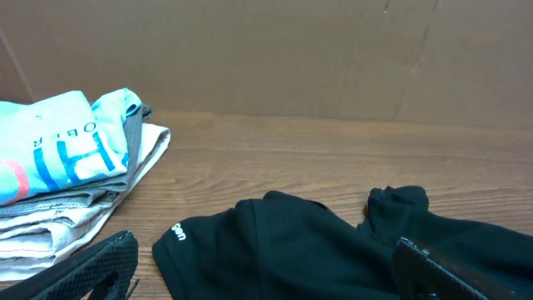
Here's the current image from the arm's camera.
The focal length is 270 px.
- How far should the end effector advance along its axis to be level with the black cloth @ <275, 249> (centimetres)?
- 8.6cm
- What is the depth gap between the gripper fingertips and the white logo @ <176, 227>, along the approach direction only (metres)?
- 0.144m
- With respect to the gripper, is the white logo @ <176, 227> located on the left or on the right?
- Left
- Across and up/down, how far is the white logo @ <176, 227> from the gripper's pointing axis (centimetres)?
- 9.3cm to the left; 12.2cm down
